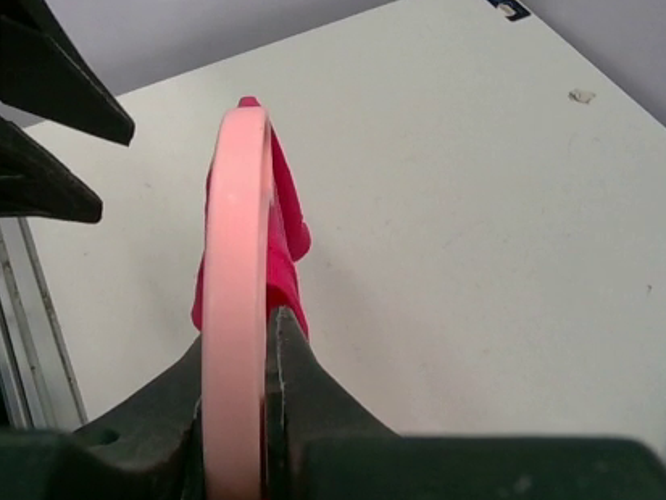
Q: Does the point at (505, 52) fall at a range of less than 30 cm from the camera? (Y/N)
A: N
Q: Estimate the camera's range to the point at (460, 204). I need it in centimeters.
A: 69.0 cm
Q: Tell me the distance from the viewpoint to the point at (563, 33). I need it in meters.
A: 0.858 m
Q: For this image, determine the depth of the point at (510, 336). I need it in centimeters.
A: 60.3 cm
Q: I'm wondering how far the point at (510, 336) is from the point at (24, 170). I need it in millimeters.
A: 471 mm
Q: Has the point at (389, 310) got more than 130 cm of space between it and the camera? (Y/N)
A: N
